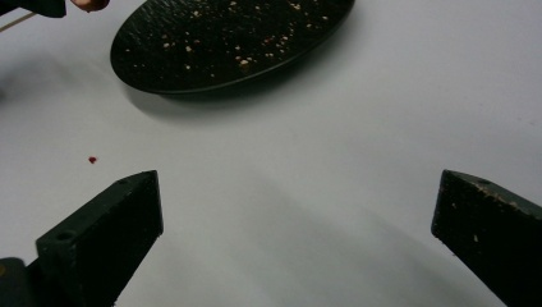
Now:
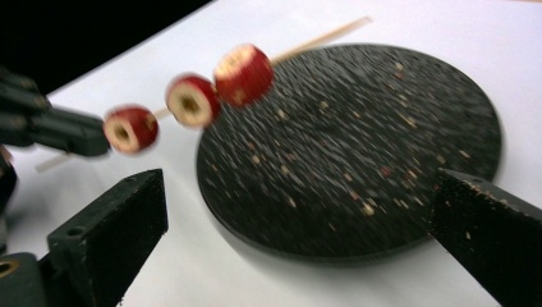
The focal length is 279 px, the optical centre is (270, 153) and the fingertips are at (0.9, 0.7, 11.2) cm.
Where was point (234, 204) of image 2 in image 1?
[139, 70]
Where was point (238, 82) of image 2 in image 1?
out of view
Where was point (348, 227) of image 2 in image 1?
[225, 73]
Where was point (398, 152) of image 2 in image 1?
[282, 23]
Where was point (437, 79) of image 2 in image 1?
out of view
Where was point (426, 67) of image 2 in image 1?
out of view
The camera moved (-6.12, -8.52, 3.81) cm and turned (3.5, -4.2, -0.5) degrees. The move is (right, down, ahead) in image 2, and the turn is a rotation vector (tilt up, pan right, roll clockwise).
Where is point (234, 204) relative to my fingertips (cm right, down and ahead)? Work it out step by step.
In image 1: (139, 70)
Lens distortion: small
Without the rotation = (139, 70) rotated by (-3.5, 4.2, 0.5) degrees = (166, 89)
Disparity in y = 89 - 204 = -115 px
Pixels from centre = 89 - 153 = -64 px
Depth = (focal length * move down - pixels from centre * move ahead) / disparity = (279 * (-8.52) - (-64) * 3.81) / (-115) = (-2377.08 - (-243.84)) / (-115) = -2133.24 / (-115) = 18.5 cm
Right of the camera = (x - centre x) * depth / focal length = (234 - 270) * 18.5 / 279 = -2.4 cm
Down from the camera = (y - centre y) * depth / focal length = (204 - 153) * 18.5 / 279 = 3.4 cm
From the fingertips = (right, down, depth) - fingertips = (-2.4, 3.4, 18.5) - (0.9, 0.7, 11.2) = (-3.3, 2.7, 7.3) cm
Would the fingertips close on that exact spot? no
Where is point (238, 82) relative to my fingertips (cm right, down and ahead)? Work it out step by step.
In image 1: out of view, so can't triangulate
Estimated depth ≈ 14.6 cm
Right of the camera = (x - centre x) * depth / focal length = (238 - 270) * 14.6 / 279 = -1.7 cm
Down from the camera = (y - centre y) * depth / focal length = (82 - 153) * 14.6 / 279 = -3.7 cm
From the fingertips = (right, down, depth) - fingertips = (-1.7, -3.7, 14.6) - (0.9, 0.7, 11.2) = (-2.6, -4.4, 3.4) cm
Would the fingertips close on that exact spot? no
